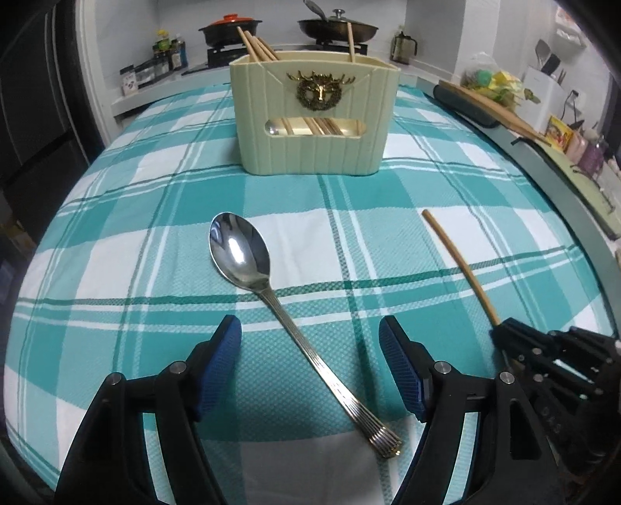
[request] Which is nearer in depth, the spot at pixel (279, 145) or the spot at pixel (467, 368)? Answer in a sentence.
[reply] Of the spot at pixel (279, 145) and the spot at pixel (467, 368), the shallower in depth is the spot at pixel (467, 368).
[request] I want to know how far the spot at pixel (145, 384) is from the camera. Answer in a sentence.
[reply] Looking through the camera, the spot at pixel (145, 384) is about 0.064 m away.
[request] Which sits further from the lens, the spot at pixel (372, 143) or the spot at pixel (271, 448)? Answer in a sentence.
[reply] Checking the spot at pixel (271, 448) against the spot at pixel (372, 143), the farther from the camera turns out to be the spot at pixel (372, 143).
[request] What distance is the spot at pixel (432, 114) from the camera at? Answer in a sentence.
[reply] Looking through the camera, the spot at pixel (432, 114) is about 0.443 m away.
